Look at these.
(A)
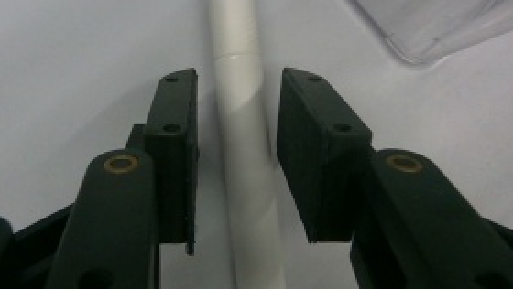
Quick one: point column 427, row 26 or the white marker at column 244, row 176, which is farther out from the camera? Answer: Point column 427, row 26
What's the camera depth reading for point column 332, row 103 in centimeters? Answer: 8 centimeters
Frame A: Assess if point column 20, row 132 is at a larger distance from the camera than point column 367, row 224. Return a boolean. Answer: True
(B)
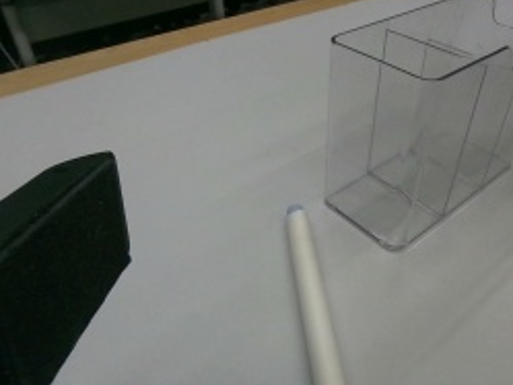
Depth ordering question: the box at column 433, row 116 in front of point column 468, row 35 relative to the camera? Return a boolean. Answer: True
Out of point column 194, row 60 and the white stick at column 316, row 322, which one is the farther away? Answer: Point column 194, row 60
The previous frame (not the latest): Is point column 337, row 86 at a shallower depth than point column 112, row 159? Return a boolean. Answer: False
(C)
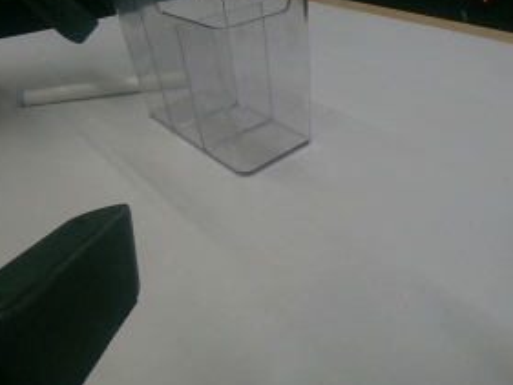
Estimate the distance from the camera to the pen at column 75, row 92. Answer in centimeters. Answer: 35 centimeters
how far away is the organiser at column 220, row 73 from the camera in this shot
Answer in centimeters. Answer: 20 centimeters
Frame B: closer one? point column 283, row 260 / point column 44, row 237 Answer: Point column 44, row 237
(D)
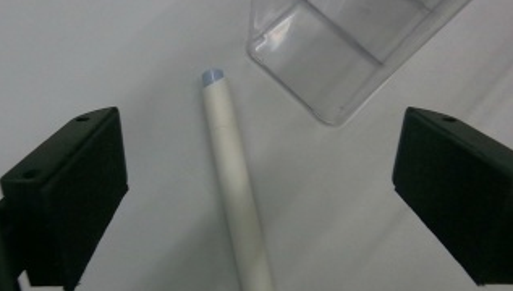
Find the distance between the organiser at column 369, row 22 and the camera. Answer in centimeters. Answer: 18 centimeters
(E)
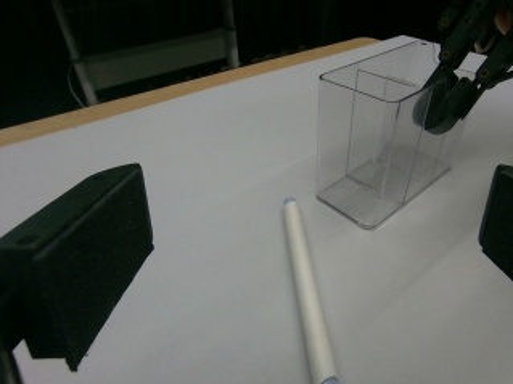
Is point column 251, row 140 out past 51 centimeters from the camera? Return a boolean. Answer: False
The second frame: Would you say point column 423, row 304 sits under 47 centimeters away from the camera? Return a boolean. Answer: True
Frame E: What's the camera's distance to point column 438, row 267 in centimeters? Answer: 22 centimeters
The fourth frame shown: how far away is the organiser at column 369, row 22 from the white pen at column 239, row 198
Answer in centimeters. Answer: 12 centimeters
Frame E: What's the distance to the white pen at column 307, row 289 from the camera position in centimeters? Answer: 21 centimeters
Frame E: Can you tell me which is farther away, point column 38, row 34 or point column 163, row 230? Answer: Point column 38, row 34
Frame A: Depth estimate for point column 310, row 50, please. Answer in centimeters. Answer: 12 centimeters
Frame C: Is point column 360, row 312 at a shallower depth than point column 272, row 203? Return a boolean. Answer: True
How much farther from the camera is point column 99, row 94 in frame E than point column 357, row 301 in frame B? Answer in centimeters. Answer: 158 centimeters
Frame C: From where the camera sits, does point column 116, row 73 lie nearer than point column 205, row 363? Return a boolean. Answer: False
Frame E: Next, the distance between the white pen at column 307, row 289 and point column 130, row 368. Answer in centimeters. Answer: 10 centimeters
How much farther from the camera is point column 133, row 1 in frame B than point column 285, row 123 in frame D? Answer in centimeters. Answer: 158 centimeters
